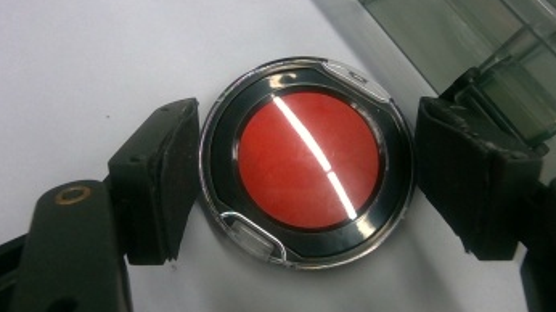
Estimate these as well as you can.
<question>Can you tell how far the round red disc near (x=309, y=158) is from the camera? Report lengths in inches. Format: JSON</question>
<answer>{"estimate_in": 3.6}</answer>
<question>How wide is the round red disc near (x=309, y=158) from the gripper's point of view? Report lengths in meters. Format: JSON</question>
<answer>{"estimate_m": 0.037}</answer>
